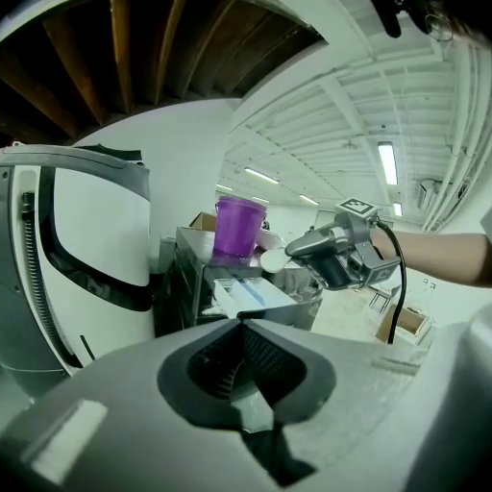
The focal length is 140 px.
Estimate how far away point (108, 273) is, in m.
0.303
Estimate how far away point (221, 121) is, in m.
1.431
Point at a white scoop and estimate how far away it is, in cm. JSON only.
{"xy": [271, 260], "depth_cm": 25.0}
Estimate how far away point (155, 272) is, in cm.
166.0
